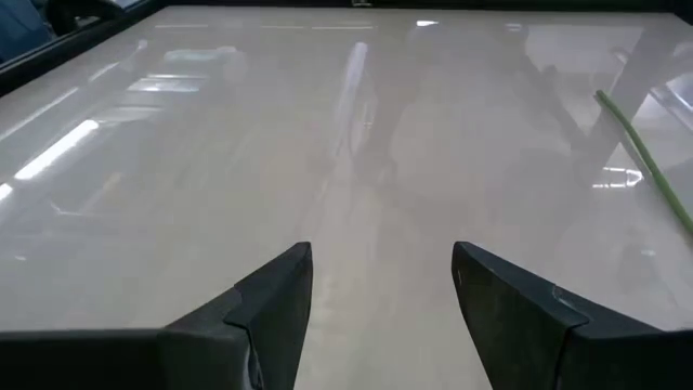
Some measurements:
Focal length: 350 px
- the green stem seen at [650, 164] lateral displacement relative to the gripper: Right: 19.7 cm
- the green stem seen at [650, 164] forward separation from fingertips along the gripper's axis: 13.7 cm
